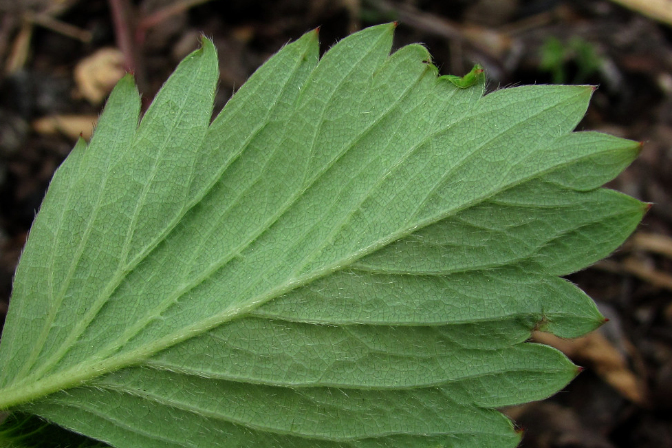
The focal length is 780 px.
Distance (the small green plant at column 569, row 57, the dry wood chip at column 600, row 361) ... 0.046 meters
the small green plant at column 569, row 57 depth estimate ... 0.119 meters
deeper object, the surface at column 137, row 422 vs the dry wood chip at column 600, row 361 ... The dry wood chip at column 600, row 361
